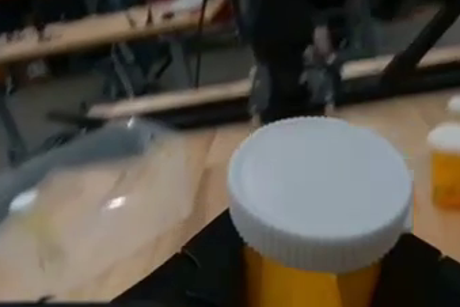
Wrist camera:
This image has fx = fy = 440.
In the real world, how wide is the white cap near x=320, y=177 (cm)?
Answer: 2.6
How far does the camera sit from the white cap near x=320, y=177 (cm)?
Answer: 6.5
